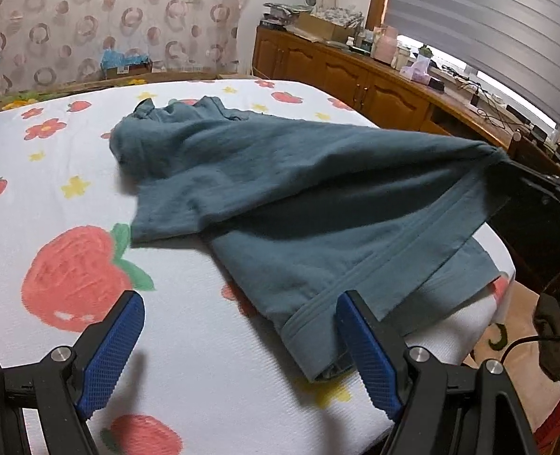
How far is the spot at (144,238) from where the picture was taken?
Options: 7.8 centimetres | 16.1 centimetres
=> 16.1 centimetres
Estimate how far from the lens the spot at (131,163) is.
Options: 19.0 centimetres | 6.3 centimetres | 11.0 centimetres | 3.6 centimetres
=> 19.0 centimetres
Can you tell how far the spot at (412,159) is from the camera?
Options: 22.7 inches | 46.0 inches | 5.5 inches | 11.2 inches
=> 5.5 inches
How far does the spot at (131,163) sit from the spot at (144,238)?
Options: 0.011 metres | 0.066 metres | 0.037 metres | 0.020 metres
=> 0.066 metres
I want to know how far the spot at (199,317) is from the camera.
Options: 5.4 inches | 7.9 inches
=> 5.4 inches
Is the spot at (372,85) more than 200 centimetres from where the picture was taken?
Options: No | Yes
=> No
